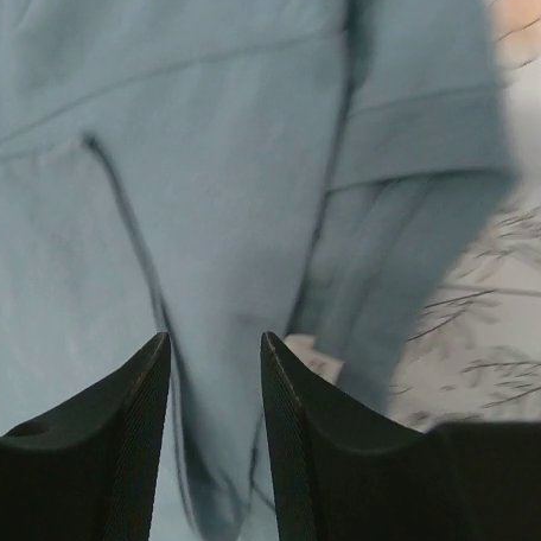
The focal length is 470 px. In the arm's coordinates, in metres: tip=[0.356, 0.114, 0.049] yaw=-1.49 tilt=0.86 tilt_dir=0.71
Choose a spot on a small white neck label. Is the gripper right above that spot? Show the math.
Small white neck label: pixel (325, 366)
Where the gripper would land: (269, 315)
Gap right in the picture ~ 0.025 m
Gap up in the picture ~ -0.013 m
Picture right, in the arm's axes = (cos(yaw), sin(yaw)) = (cos(-1.49), sin(-1.49)) = (0.081, -0.997)
Picture up, in the arm's axes = (-sin(yaw), cos(yaw)) = (0.997, 0.081)
Move = gap right * picture right + gap up * picture up = 0.025 * (0.081, -0.997) + (-0.013) * (0.997, 0.081) = (-0.011, -0.026) m
Goal = tip + move = (0.356, 0.114) + (-0.011, -0.026) = (0.345, 0.088) m
Length of the move = sqrt((-0.011)**2 + (-0.026)**2) = 0.028 m
Lined up (within 0.02 m)? 0.028 >= 0.02, so no
